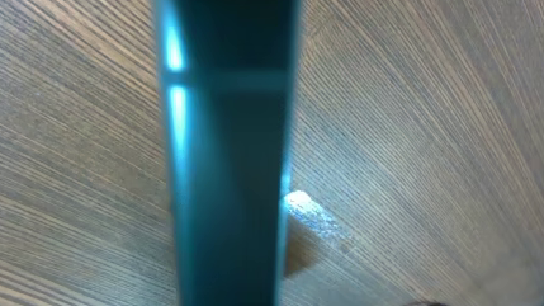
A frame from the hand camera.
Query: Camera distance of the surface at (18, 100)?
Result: approximately 7.2 in
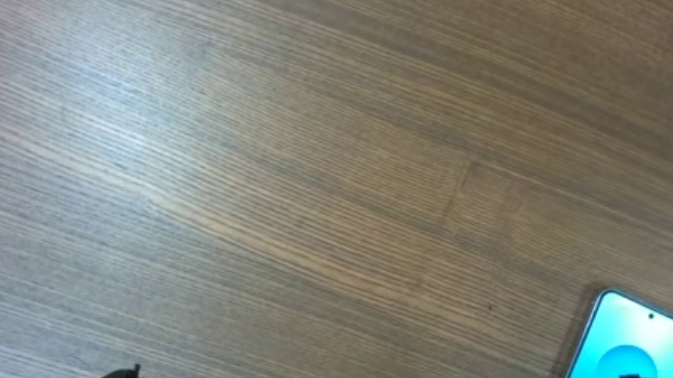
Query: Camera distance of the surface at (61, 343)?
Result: approximately 11.3 in
